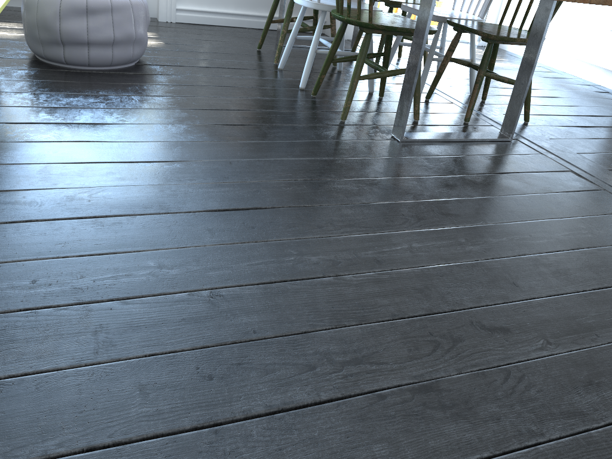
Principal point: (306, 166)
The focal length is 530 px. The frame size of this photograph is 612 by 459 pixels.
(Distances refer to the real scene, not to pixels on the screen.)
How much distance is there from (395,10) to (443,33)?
10.6ft

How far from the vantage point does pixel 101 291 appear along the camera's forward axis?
113 cm

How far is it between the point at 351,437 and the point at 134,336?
0.45m

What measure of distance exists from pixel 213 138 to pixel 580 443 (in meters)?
1.48

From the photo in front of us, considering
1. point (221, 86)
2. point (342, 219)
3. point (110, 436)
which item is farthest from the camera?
point (221, 86)

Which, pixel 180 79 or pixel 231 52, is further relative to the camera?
pixel 231 52

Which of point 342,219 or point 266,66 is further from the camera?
point 266,66

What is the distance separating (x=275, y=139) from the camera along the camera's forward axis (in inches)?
82.4

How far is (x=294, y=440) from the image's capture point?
0.87m

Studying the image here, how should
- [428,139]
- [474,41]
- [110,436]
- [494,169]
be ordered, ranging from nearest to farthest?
[110,436] → [494,169] → [428,139] → [474,41]

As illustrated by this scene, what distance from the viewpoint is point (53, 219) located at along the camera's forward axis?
4.45 feet

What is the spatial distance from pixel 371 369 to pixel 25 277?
0.76 m

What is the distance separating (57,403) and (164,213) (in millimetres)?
644

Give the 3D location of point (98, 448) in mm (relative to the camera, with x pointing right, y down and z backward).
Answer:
(-322, 436, -815)

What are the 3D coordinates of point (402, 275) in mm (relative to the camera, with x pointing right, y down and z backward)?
(247, 278, -1349)

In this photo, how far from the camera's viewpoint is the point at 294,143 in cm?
208

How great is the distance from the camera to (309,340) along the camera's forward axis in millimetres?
1087

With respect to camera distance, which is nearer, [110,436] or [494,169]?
[110,436]

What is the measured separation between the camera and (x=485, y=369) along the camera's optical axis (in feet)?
3.58

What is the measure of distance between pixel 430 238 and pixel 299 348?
63 cm

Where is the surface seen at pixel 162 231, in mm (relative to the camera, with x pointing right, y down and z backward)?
(-374, 169, -1375)

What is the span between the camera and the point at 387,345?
43.6 inches

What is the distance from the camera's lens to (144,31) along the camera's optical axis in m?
2.70
